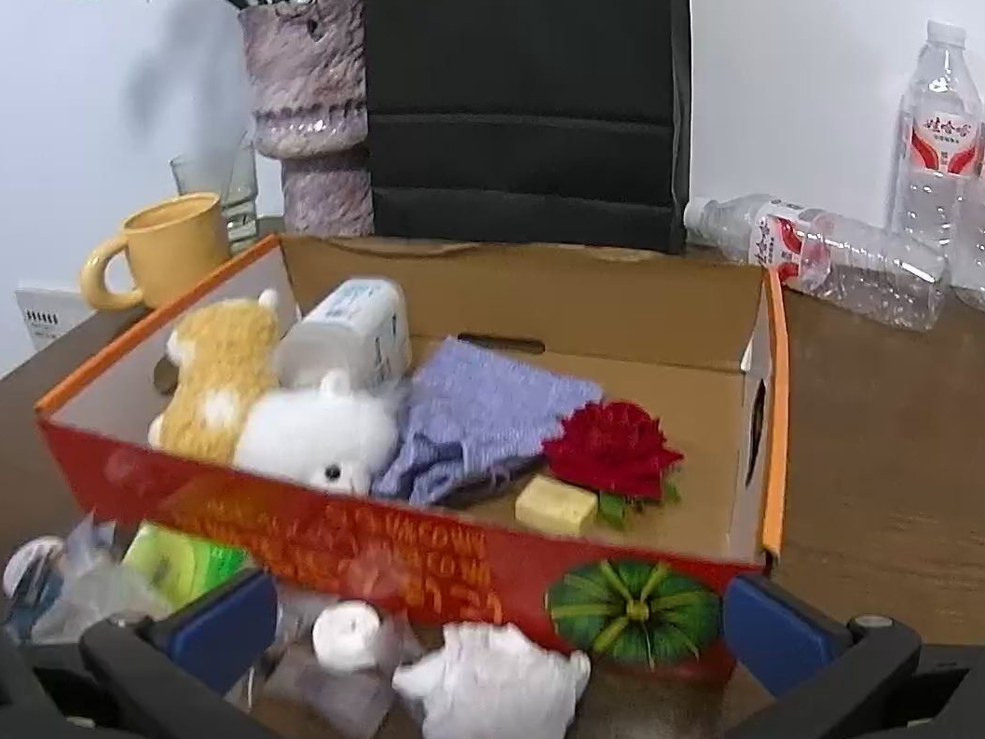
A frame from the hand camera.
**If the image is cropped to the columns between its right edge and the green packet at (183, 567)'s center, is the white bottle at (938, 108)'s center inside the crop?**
yes

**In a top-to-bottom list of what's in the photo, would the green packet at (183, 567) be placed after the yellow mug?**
yes

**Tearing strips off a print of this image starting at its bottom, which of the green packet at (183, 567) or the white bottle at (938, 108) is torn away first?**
the green packet

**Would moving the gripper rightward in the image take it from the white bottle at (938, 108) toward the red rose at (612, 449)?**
no

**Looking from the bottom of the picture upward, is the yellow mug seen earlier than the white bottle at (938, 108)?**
yes

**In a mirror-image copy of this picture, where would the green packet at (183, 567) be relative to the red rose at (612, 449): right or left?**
right

